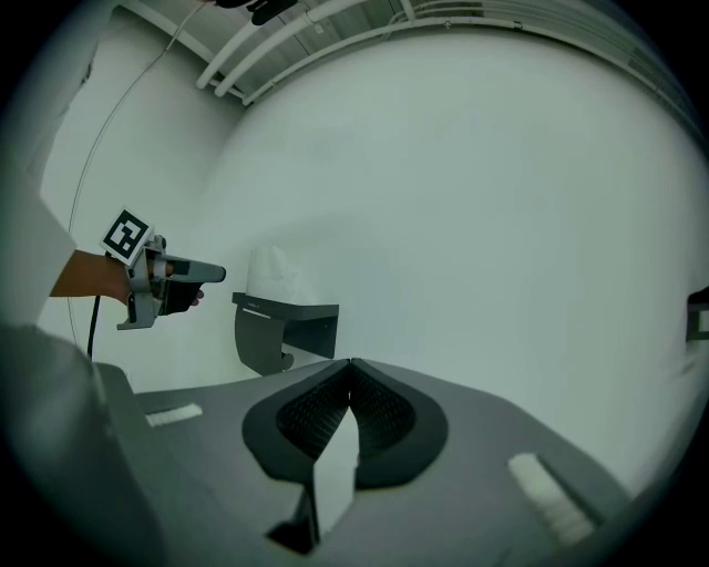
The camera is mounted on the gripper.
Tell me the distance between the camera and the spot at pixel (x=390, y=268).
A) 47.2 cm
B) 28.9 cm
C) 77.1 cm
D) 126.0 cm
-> B)
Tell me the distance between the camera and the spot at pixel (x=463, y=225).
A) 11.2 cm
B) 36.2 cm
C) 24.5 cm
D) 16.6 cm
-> C)
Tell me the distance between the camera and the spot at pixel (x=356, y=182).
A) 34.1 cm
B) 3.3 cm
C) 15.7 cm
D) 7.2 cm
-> A)
